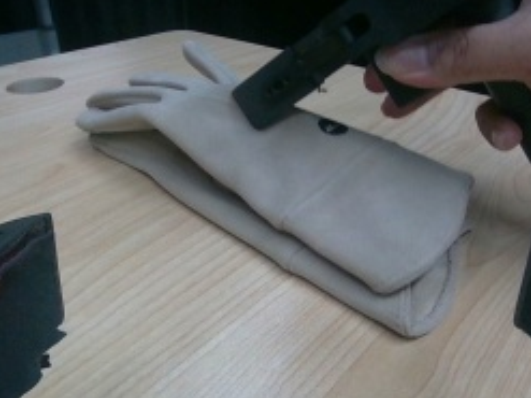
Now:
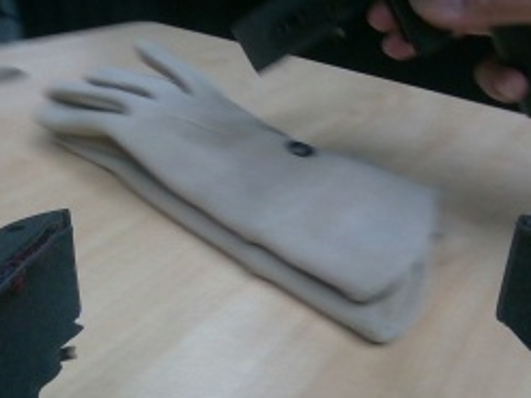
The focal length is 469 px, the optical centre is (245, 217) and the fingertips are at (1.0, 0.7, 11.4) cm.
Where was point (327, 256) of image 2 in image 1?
[352, 244]
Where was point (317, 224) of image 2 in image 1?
[343, 210]
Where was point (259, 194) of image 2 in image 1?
[288, 178]
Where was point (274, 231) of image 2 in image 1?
[301, 217]
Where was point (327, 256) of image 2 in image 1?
[352, 244]
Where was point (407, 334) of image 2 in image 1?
[438, 331]
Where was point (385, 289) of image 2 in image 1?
[410, 281]
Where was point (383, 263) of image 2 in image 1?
[409, 252]
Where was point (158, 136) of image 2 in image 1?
[195, 122]
